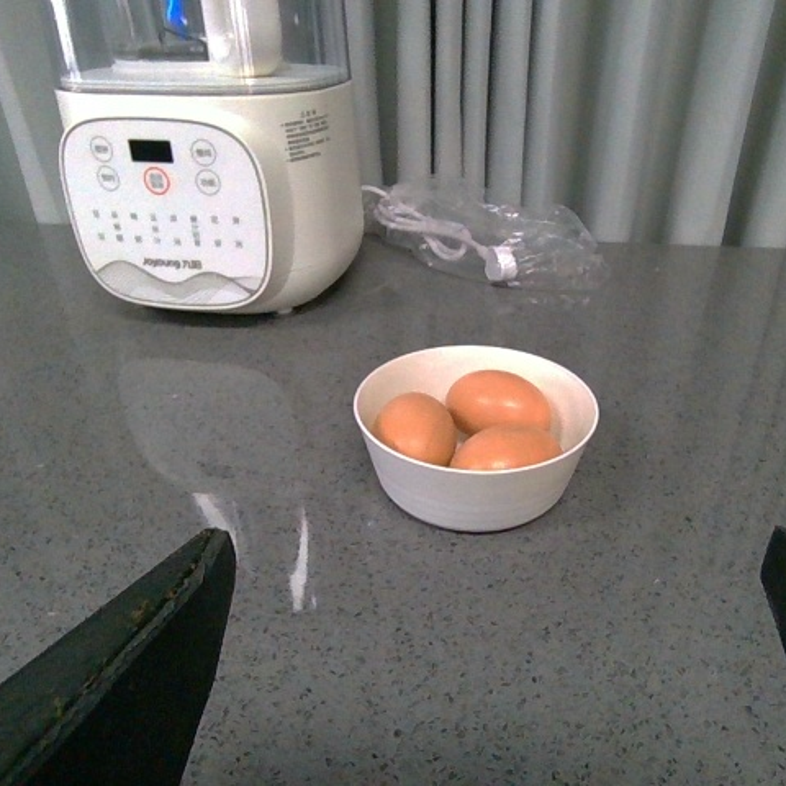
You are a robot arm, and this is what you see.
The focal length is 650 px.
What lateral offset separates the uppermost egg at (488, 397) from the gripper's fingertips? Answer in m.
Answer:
Right: 0.020 metres.
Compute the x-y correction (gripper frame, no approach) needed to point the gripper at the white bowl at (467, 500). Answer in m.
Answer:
Right: 0.006 metres / down: 0.112 metres.
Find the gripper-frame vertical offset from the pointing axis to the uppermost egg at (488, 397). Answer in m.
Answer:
Down: 0.101 metres.
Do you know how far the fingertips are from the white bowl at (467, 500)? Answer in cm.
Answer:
Approx. 18.9 centimetres.
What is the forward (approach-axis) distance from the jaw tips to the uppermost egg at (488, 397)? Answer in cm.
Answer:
Approx. 22.4 centimetres.
